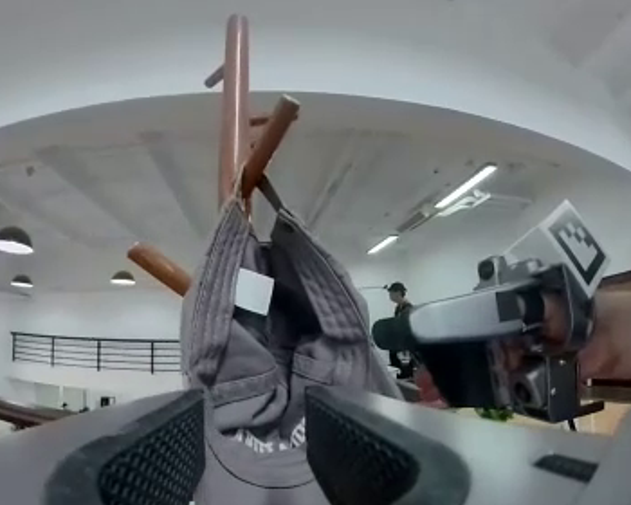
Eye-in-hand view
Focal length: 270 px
Q: Which one is more in the foreground, pixel (x=309, y=55) or the cap seen at (x=269, y=428)?
A: the cap seen at (x=269, y=428)
Q: Pick the nearer of pixel (x=71, y=157) and pixel (x=307, y=305).
A: pixel (x=307, y=305)
Q: Pixel (x=411, y=24) or pixel (x=314, y=325), farther from camera?
A: pixel (x=411, y=24)
Q: 900 centimeters — is pixel (x=177, y=202) closer than that to the camera? Answer yes or no.
A: yes
Q: depth of pixel (x=296, y=321)
A: about 22.8 centimeters
